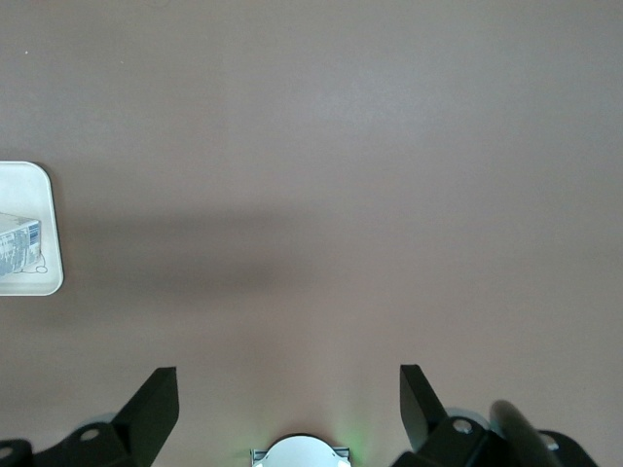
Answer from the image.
**What distance separates the tray from the camera? A rough figure will do. Don't use digits.**
Five hundred ninety-three millimetres

**Does point (131, 29) lie beyond 1000 millimetres of the camera?**
No

**I want to know how far point (179, 424) is from the camera. A rough figure will do. Don't use digits.**
Six hundred ninety-seven millimetres

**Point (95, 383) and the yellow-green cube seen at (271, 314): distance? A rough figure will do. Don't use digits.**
Not visible

